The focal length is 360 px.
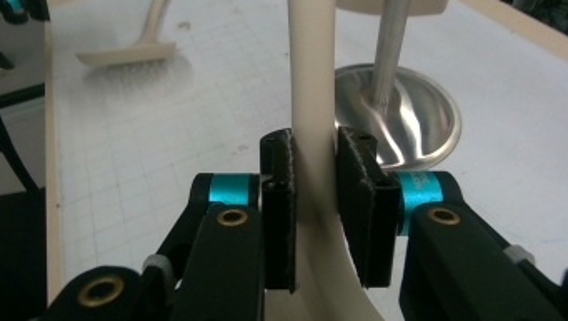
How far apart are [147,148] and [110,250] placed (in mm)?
101

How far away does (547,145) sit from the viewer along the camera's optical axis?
12.10 inches

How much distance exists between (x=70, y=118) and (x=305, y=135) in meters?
0.360

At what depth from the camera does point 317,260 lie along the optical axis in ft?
0.377

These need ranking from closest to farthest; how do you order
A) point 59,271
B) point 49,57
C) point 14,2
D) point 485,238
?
point 485,238 → point 59,271 → point 14,2 → point 49,57

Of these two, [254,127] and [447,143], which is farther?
[254,127]

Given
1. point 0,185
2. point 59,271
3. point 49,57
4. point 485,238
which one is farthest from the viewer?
point 0,185

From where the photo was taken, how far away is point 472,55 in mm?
391

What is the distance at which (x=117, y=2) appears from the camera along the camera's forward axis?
52.7 cm

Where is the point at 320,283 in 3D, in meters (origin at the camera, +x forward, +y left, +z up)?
(0.115, -0.011, -0.038)

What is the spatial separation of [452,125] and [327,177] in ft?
0.880

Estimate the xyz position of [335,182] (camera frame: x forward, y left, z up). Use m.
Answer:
(0.100, -0.014, -0.006)

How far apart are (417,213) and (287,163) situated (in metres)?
0.030

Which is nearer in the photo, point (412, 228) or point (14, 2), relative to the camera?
point (412, 228)

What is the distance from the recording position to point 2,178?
3.876ft

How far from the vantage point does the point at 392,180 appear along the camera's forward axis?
0.078 metres

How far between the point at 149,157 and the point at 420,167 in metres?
0.236

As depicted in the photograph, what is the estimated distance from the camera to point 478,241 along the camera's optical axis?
0.207 ft

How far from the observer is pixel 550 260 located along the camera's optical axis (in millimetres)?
247

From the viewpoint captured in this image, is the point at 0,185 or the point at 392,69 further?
the point at 0,185

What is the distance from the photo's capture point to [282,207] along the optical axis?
0.253 feet

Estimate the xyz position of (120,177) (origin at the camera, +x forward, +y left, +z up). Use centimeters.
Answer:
(31.6, 14.3, -1.4)
